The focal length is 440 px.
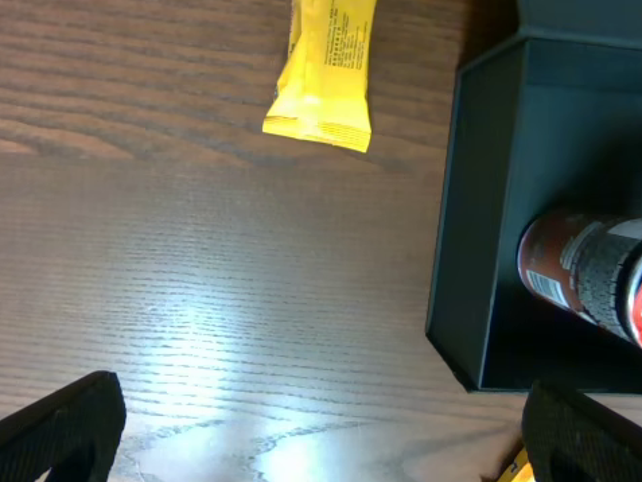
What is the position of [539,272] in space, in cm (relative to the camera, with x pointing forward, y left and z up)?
(27.6, -13.8, -2.0)

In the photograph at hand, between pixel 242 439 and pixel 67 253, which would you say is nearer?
pixel 67 253

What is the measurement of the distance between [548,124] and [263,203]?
19.7cm

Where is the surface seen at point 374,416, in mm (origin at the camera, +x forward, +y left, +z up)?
(320, -39, -129)

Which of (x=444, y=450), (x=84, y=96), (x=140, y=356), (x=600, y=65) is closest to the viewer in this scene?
(x=600, y=65)

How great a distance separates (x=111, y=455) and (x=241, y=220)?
0.207m

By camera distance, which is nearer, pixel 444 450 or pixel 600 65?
pixel 600 65

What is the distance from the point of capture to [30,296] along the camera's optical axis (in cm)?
29.0

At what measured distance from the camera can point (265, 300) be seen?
30.0cm

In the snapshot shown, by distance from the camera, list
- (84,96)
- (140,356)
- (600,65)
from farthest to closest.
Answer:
(140,356)
(84,96)
(600,65)

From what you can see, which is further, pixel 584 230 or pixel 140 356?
pixel 140 356

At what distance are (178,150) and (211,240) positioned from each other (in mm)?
62

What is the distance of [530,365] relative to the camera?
27.2 centimetres

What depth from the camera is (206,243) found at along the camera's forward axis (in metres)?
0.291

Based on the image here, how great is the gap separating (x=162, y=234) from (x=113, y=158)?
0.057m

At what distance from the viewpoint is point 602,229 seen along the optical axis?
23.8 cm

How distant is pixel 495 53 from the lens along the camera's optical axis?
0.751ft

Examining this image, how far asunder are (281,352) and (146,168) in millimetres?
153

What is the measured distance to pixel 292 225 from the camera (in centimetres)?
29.2

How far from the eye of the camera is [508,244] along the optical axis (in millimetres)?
302

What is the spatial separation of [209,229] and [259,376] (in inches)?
4.31

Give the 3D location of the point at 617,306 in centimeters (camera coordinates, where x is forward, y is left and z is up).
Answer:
(21.0, -14.3, -3.2)

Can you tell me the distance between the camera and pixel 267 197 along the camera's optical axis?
28.8cm
